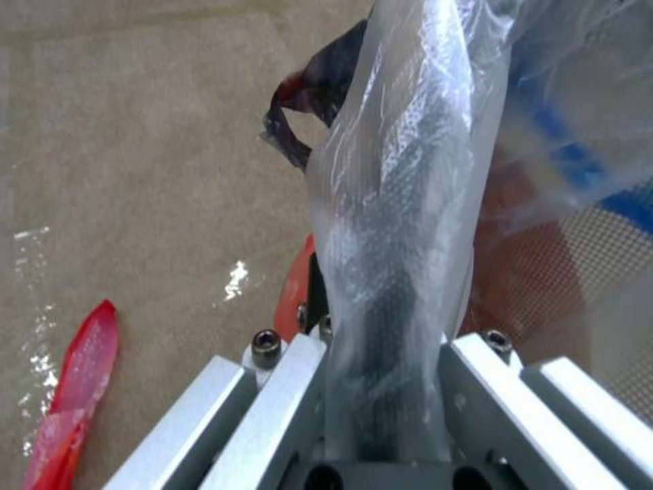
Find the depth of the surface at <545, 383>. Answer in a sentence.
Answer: The depth of the surface at <545, 383> is 0.077 metres.
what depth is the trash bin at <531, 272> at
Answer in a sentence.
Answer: The camera depth at the trash bin at <531, 272> is 0.207 metres.
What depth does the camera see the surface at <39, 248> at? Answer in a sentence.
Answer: From the viewpoint of this photo, the surface at <39, 248> is 0.480 metres away.
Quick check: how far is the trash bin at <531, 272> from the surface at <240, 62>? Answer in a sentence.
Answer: Measured point to point, the trash bin at <531, 272> and the surface at <240, 62> are 0.737 metres apart.
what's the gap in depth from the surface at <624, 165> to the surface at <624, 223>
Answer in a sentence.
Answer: In this image, the surface at <624, 223> is behind the surface at <624, 165> by roughly 0.024 metres.
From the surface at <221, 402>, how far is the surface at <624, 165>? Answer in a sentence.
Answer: The real-world distance between the surface at <221, 402> and the surface at <624, 165> is approximately 0.189 metres.
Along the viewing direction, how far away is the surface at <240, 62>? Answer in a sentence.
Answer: From the viewpoint of this photo, the surface at <240, 62> is 0.777 metres away.
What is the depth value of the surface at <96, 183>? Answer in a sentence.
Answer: Seen from the camera, the surface at <96, 183> lies at a depth of 0.547 metres.
